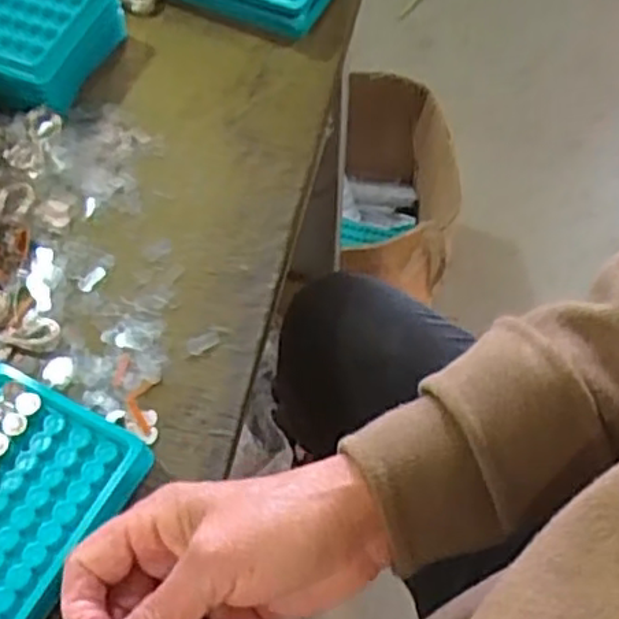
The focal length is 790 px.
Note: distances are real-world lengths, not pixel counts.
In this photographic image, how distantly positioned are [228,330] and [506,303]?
0.948m

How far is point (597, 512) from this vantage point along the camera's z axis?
26.1cm

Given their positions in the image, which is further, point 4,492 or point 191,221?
point 191,221

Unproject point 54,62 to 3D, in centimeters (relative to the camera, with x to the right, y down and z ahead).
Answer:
(-15.7, -15.1, 49.0)

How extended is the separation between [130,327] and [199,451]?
8.5 cm

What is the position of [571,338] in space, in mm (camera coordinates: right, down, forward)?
(113, 13, 341)

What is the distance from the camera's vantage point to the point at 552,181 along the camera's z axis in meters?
1.425

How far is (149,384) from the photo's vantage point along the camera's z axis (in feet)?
1.369

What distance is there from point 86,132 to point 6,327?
0.143 m

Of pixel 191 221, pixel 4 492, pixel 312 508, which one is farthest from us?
pixel 191 221

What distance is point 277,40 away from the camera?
0.544 m

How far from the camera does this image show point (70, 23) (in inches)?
19.59

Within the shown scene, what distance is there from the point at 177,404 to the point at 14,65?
0.777 ft

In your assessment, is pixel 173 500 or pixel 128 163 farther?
pixel 128 163

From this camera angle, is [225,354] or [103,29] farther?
[103,29]

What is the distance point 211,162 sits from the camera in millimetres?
499

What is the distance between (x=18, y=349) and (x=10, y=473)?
8.0 cm

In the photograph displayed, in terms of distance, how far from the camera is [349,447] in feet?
1.035

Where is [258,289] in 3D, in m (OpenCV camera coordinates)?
(-0.029, -0.011, 0.446)

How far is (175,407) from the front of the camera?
1.354ft

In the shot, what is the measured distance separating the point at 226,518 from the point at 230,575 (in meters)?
0.022

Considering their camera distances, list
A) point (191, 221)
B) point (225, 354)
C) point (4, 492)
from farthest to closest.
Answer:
1. point (191, 221)
2. point (225, 354)
3. point (4, 492)

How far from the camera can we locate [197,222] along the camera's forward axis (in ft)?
1.558
